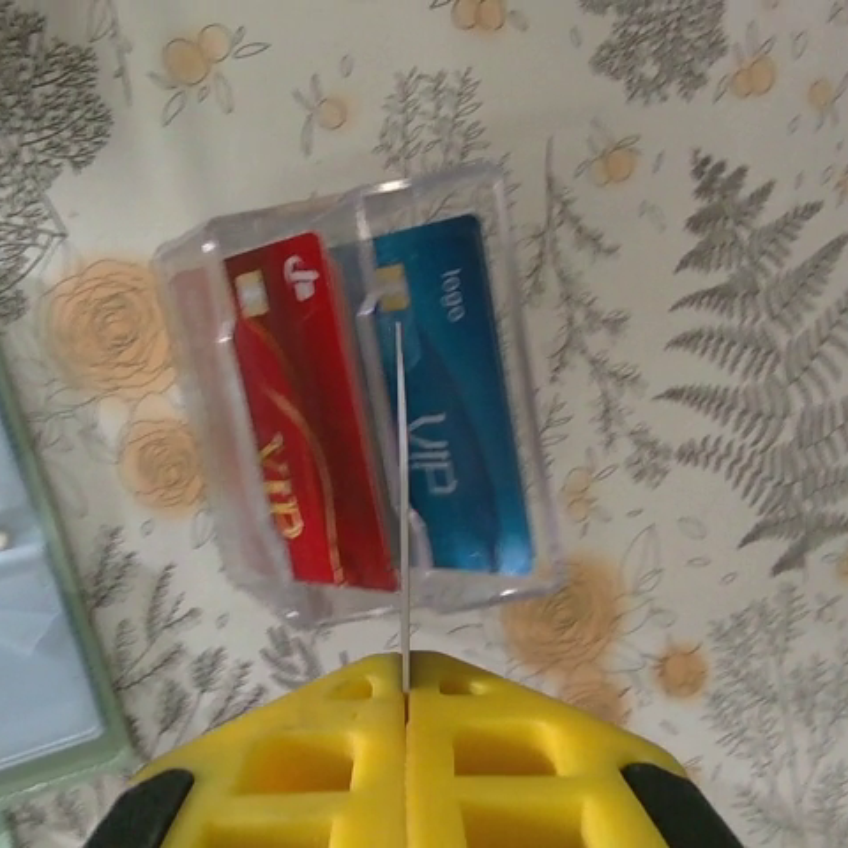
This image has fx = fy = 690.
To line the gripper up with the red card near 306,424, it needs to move 2.3 cm left.
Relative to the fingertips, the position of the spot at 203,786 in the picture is lower.
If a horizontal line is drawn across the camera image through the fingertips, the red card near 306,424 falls above it.
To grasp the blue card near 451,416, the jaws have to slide right.
